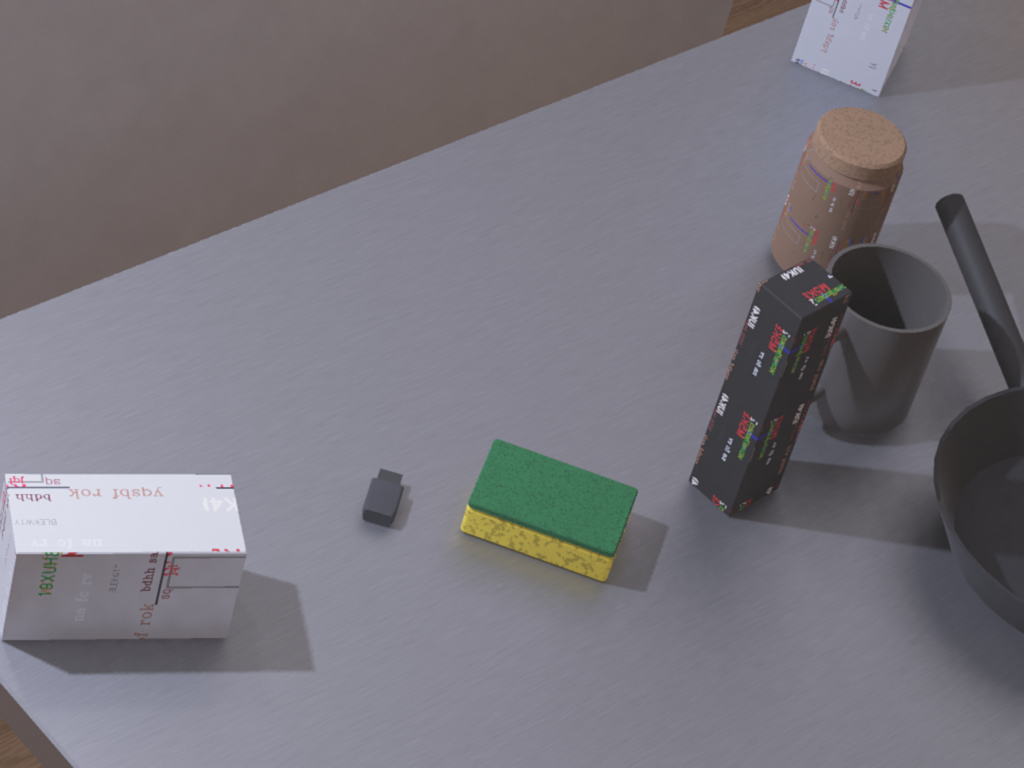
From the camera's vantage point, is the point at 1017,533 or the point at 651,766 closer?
the point at 651,766

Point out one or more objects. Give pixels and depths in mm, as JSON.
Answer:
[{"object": "plug", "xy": [383, 498], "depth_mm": 2301}, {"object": "jar", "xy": [840, 187], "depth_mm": 2492}]

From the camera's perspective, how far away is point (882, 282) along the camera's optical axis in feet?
8.13

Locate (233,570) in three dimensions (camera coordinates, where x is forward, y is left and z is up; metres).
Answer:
(2.158, 0.168, -0.112)

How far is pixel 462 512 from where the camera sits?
2.32 metres

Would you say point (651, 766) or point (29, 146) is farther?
point (29, 146)

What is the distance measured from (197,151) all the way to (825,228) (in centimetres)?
65.5

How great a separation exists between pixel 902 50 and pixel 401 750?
0.87m

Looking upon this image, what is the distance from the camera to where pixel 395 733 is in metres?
2.18

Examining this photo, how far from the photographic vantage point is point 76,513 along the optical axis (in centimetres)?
214.1

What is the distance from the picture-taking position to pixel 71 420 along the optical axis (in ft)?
7.57

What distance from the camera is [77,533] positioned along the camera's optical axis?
2.13 meters

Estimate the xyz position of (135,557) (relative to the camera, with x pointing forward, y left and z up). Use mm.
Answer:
(2132, 224, -103)

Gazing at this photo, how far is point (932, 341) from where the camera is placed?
242.0 cm

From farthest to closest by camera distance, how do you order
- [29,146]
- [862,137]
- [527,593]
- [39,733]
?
[29,146] > [862,137] > [527,593] > [39,733]

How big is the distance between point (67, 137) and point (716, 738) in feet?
2.85

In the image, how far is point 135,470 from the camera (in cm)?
228.8

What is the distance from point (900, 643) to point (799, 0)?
204.9cm
